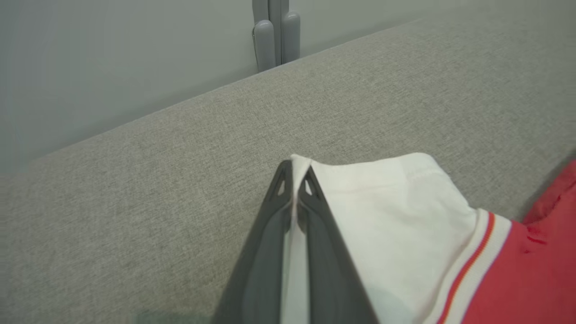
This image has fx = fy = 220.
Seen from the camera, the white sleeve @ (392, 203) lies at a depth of 13.0 cm.
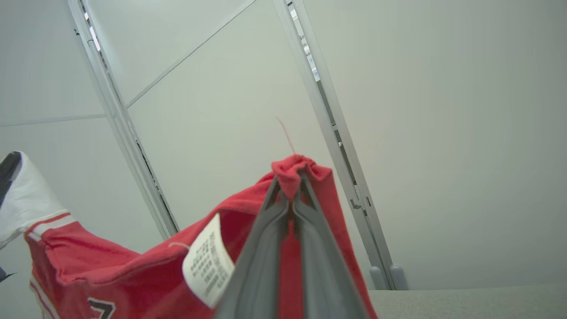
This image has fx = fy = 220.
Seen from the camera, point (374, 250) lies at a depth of 75.8 cm.
